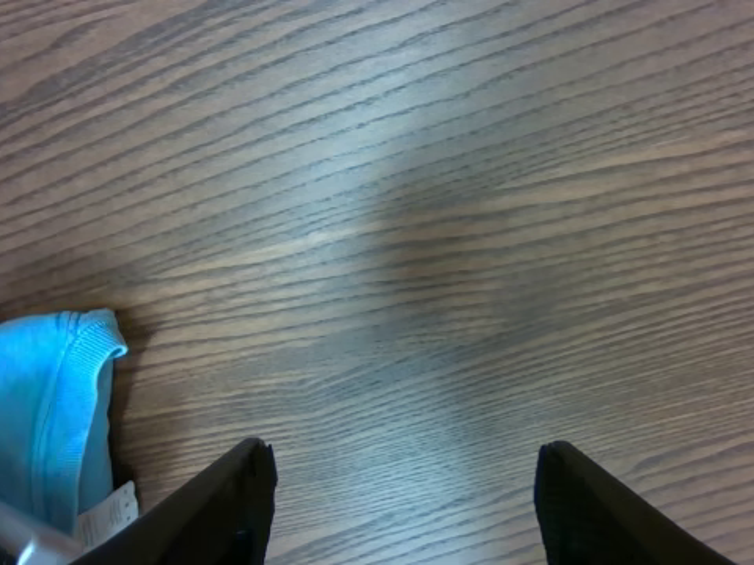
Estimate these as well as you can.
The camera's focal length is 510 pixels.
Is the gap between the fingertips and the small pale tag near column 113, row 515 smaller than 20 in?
yes
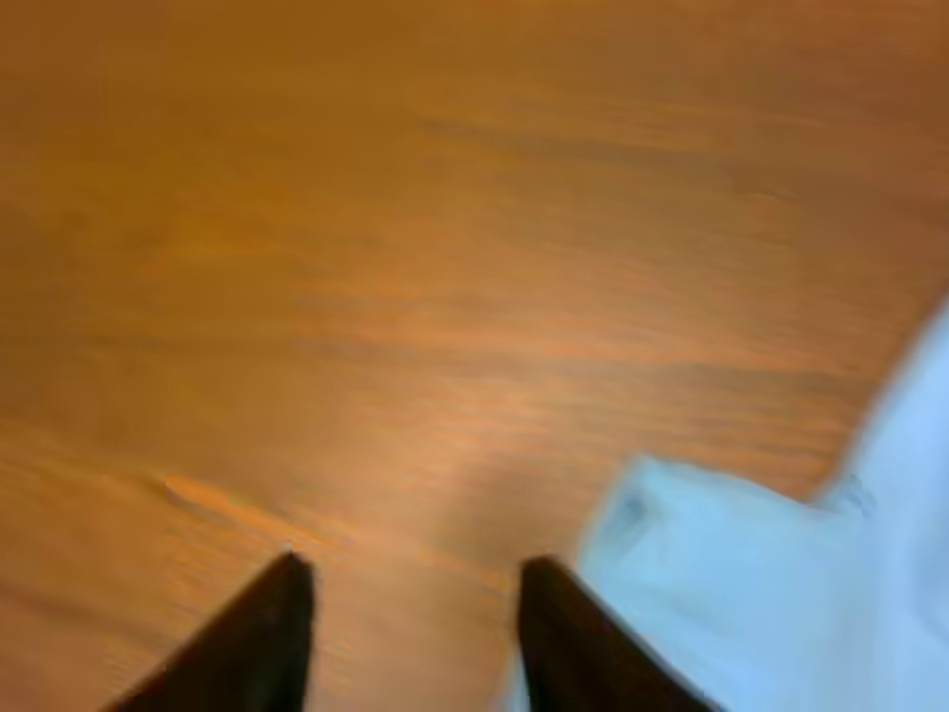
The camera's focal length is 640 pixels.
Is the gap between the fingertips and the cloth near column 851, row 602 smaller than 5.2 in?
no
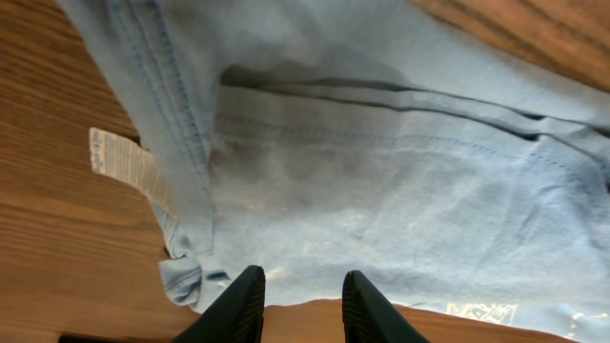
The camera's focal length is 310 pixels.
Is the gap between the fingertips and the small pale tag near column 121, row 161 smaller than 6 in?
yes
